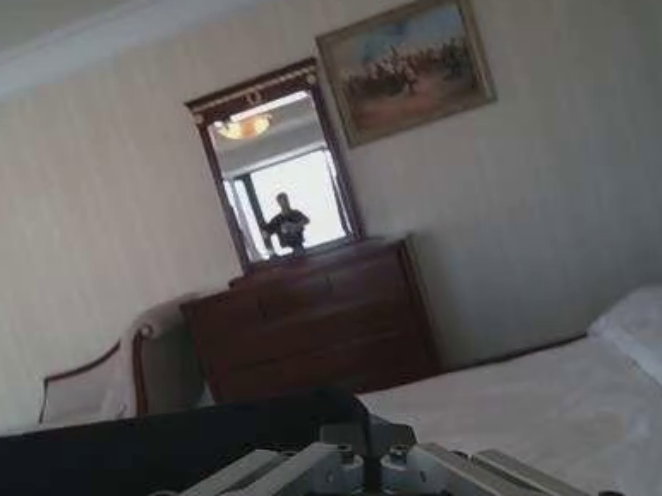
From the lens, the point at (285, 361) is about 3.25m away.
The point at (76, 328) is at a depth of 3.93m.
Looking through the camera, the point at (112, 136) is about 3.78m away.
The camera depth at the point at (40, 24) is 3.55m.
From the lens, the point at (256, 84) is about 3.54m away.
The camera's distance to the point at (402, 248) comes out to 3.11m.
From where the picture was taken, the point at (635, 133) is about 3.34m away.
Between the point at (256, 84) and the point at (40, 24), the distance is 1.18m.
